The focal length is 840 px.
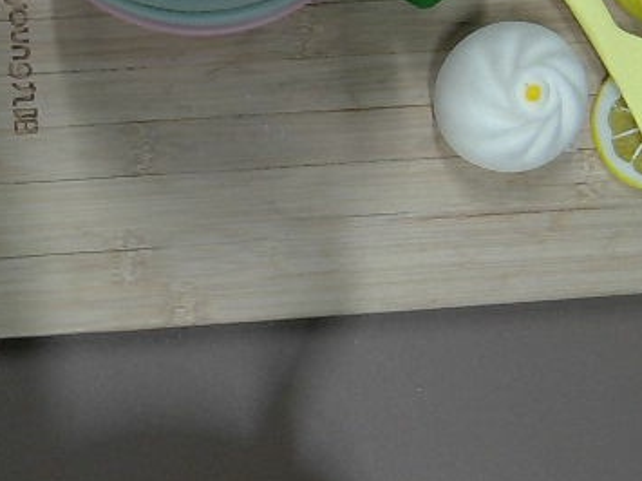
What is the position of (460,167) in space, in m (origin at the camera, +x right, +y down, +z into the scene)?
(0.058, -0.031, 0.359)

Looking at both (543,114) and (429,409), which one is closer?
(543,114)

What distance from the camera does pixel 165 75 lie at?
339 mm

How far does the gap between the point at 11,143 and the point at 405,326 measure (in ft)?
0.612

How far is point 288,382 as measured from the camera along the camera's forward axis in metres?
0.371

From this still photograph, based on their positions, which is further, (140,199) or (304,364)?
(304,364)

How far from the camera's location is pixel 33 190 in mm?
335

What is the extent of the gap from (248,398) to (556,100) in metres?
0.177

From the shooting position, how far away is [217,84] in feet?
1.123

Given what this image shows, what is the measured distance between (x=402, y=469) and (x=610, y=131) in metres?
0.170

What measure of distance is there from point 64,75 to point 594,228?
0.232m

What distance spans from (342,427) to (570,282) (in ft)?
0.379

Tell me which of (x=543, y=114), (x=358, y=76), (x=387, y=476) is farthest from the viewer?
(x=387, y=476)

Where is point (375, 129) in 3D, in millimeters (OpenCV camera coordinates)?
(23, -47, 353)

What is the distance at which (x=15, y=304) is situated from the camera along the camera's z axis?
337 millimetres

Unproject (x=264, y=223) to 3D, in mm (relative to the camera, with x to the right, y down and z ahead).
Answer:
(-23, -7, 349)

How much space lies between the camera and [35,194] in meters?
0.335

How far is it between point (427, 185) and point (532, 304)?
74 millimetres

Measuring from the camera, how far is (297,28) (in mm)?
345

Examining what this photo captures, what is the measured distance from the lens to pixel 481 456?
38.5 centimetres

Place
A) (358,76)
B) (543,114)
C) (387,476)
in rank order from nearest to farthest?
(543,114), (358,76), (387,476)

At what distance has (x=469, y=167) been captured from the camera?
36.0 cm

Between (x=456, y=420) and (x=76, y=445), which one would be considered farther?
(x=456, y=420)
